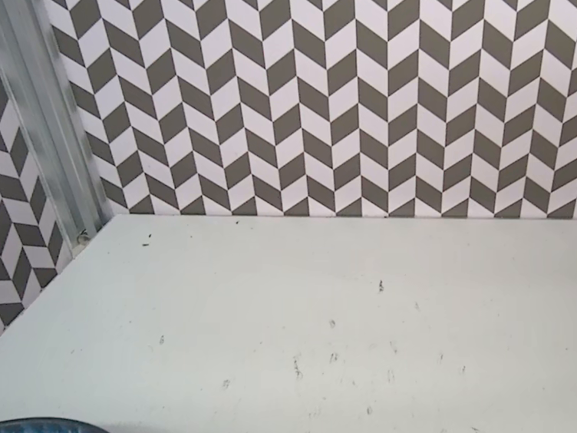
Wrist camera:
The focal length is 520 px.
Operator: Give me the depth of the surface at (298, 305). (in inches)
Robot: Looks like 15.7 inches.
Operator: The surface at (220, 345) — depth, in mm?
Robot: Estimated at 373 millimetres.
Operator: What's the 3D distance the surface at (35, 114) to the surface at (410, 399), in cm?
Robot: 40.5 centimetres
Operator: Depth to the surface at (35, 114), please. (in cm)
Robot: Estimated at 50.3 centimetres.
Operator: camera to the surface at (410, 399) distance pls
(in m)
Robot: 0.303 metres, roughly.
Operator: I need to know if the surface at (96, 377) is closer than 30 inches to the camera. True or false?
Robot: True.
